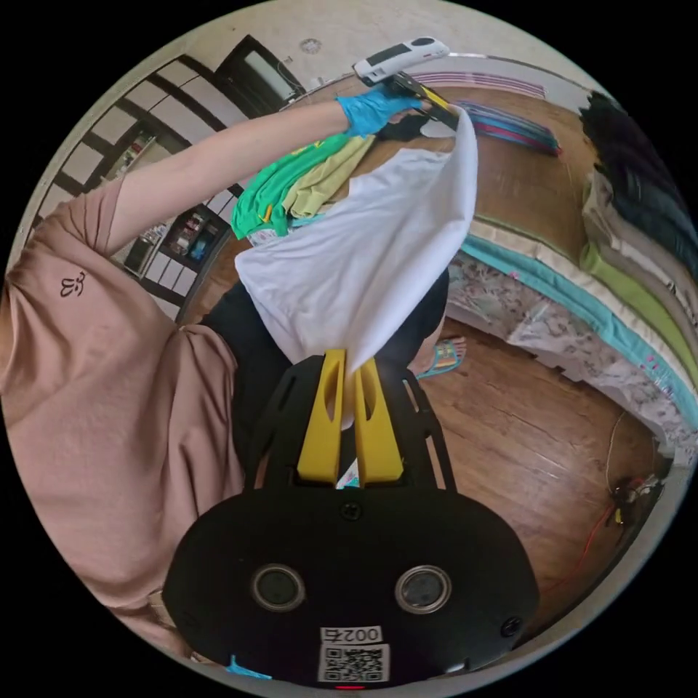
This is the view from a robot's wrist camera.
Q1. In three-dimensional space, how far apart are point column 201, row 270 and point column 329, row 184?
(1) 1745 millimeters (2) 3268 millimeters
A1. 2

Q2. From where the camera sits, does point column 219, row 198 lie nearer than point column 488, row 194?
(1) No (2) Yes
A2. 1

Q3. Which is the far one, point column 305, row 435 or point column 292, row 214?
(1) point column 305, row 435 (2) point column 292, row 214
A3. 2

Q4. Compare the depth of point column 201, row 270 and point column 329, row 184; which is closer to the camera?
(1) point column 329, row 184 (2) point column 201, row 270
A4. 1

Q5. Find the depth of point column 391, row 477.
(1) 125 millimeters (2) 59 millimeters (3) 264 millimeters (4) 28 millimeters
A5. 2

Q6. I'm wondering how far point column 305, row 435 is from point column 391, row 477.
(1) 34 millimeters (2) 55 millimeters (3) 89 millimeters (4) 21 millimeters
A6. 1

